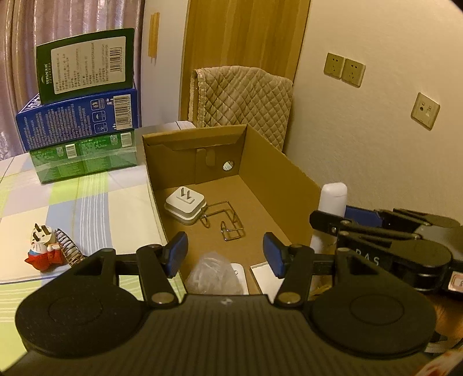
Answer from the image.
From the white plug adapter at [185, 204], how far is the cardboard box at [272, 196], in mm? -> 159 millimetres.
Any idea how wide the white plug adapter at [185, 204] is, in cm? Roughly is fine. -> 7 centimetres.
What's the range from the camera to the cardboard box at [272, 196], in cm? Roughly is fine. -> 40 centimetres.
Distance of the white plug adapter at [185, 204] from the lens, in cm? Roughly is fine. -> 37 centimetres.
